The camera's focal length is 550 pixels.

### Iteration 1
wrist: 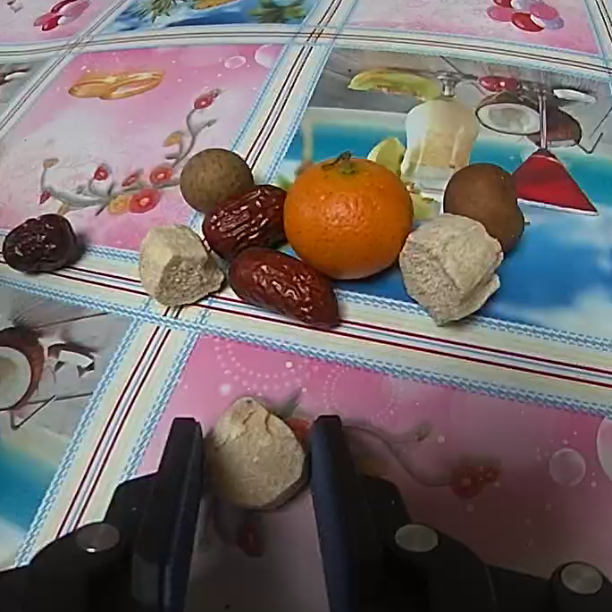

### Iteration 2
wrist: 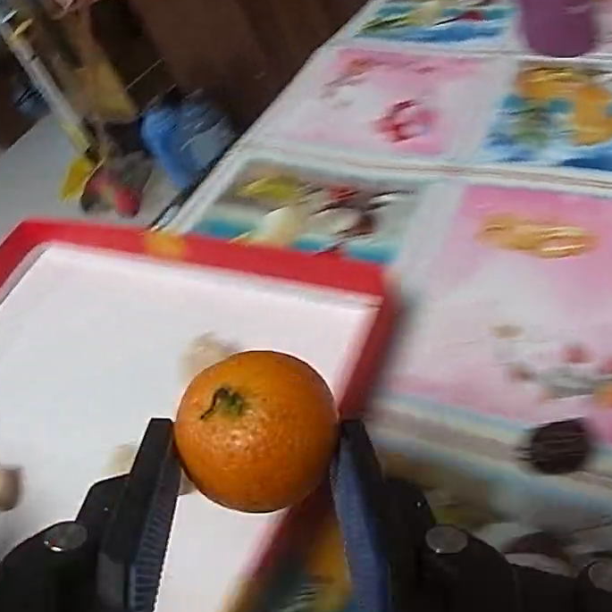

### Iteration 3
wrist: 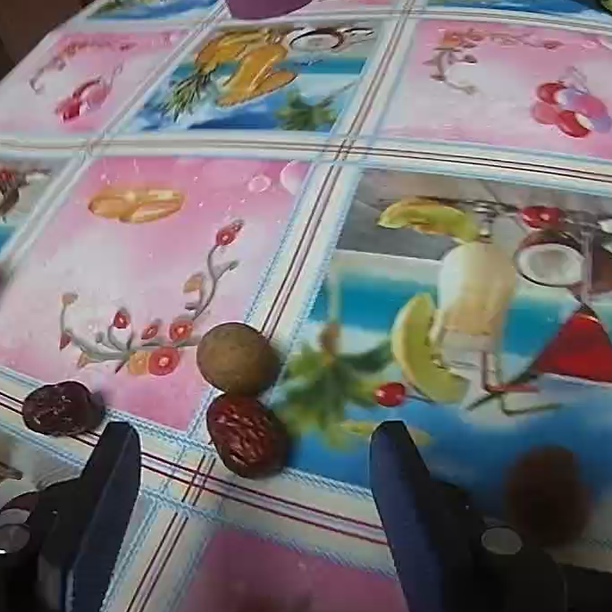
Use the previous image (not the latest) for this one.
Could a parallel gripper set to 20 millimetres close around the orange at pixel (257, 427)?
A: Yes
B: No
B
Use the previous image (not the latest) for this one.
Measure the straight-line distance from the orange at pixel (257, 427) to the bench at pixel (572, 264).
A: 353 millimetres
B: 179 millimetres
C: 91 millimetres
B
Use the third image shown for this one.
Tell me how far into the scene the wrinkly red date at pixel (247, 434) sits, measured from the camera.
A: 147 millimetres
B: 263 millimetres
A
